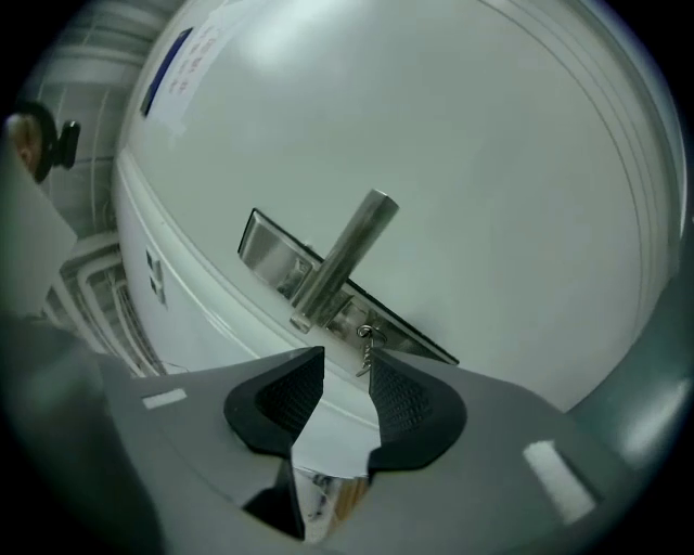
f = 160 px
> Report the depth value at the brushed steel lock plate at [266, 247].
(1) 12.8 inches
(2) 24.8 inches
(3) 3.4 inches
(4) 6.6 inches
4
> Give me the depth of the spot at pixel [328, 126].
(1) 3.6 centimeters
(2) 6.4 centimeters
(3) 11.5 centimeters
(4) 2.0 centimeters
3
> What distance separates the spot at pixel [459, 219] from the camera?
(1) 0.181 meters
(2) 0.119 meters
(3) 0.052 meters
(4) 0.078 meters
2
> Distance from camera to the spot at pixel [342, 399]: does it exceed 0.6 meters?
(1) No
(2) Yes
1
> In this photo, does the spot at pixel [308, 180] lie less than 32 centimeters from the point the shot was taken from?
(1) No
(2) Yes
2
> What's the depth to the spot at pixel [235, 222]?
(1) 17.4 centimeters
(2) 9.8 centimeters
1
